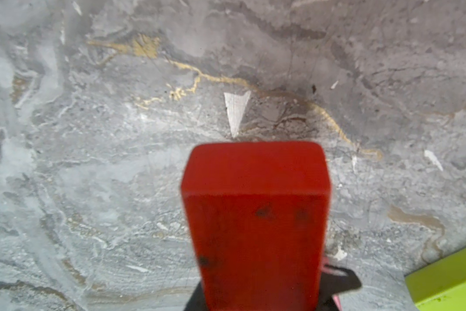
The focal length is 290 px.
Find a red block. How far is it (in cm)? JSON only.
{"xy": [254, 189], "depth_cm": 5.3}
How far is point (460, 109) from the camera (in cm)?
10.9
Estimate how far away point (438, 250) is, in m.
0.15
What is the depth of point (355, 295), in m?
0.17
